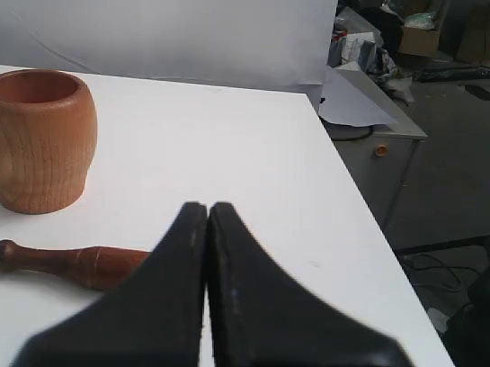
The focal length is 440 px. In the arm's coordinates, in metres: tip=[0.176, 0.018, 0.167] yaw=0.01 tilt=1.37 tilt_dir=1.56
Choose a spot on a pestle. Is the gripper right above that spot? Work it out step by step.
Pestle: pixel (67, 264)
Spot straight below the gripper: below the picture
Offset right in the picture ≈ -0.080 m
Offset up in the picture ≈ 0.147 m
Picture right, in the arm's axes = (cos(yaw), sin(yaw)) = (cos(0.01), sin(0.01)) = (1.000, 0.010)
Picture up, in the arm's axes = (-sin(yaw), cos(yaw)) = (-0.010, 1.000)
Move = offset right × picture right + offset up × picture up = -0.080 × (1.000, 0.010) + 0.147 × (-0.010, 1.000) = (-0.081, 0.146) m
Goal = tip + move = (0.176, 0.018) + (-0.081, 0.146) = (0.095, 0.164) m
Distance to move = √((-0.081)² + 0.146²) = 0.167 m
Lined up (within 0.02 m)? 0.167 ≥ 0.02, so no
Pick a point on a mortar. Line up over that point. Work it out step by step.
Mortar: pixel (34, 140)
Spot straight below the gripper: below the picture
Offset right in the picture ≈ -0.123 m
Offset up in the picture ≈ 0.222 m
Picture right, in the arm's axes = (cos(yaw), sin(yaw)) = (cos(0.01), sin(0.01)) = (1.000, 0.010)
Picture up, in the arm's axes = (-sin(yaw), cos(yaw)) = (-0.010, 1.000)
Move = offset right × picture right + offset up × picture up = -0.123 × (1.000, 0.010) + 0.222 × (-0.010, 1.000) = (-0.125, 0.221) m
Goal = tip + move = (0.176, 0.018) + (-0.125, 0.221) = (0.051, 0.239) m
Distance to move = √((-0.125)² + 0.221²) = 0.254 m
Lined up before the move (within 0.02 m)? 0.254 ≥ 0.02, so no
